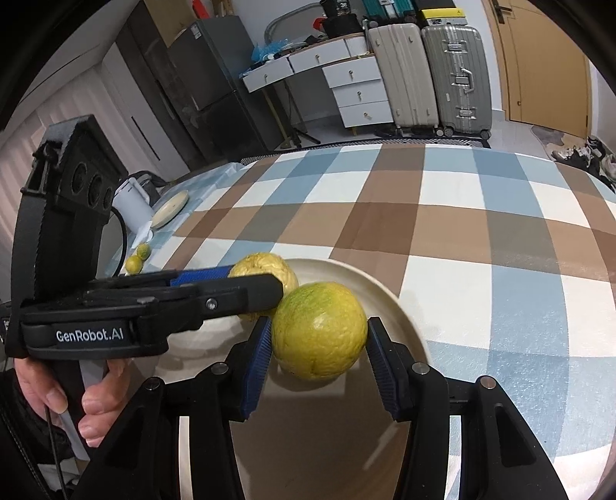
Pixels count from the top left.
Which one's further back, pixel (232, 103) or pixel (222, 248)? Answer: pixel (232, 103)
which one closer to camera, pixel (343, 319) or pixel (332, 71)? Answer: pixel (343, 319)
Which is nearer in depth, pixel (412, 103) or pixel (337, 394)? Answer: pixel (337, 394)
